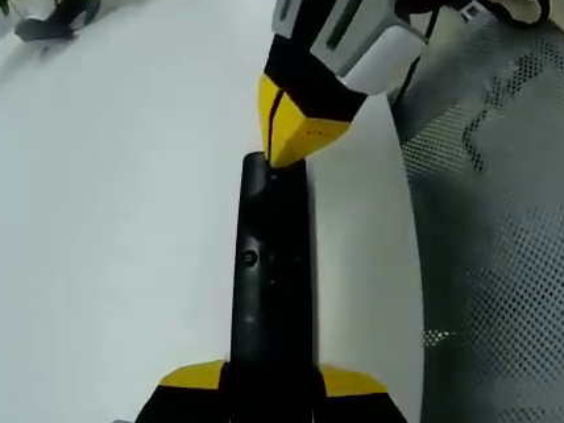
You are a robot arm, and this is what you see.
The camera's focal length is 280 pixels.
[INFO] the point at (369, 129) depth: 19.4 cm
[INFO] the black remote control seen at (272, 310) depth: 12.7 cm
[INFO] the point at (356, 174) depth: 17.5 cm
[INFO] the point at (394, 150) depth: 18.6 cm
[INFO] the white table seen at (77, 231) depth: 14.7 cm
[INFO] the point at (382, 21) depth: 6.7 cm
